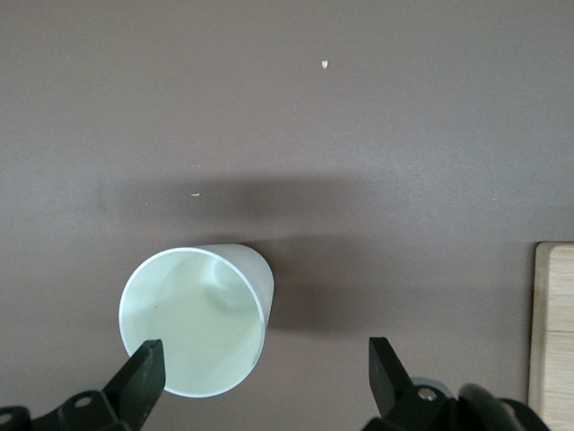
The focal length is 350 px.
Operator: how much further forward from the fingertips to the cup
Roughly is fine.
Robot: 83 mm
Operator: For alignment with the cup, what lateral step should the arm take? Roughly is fine.
Robot: 50 mm to the left
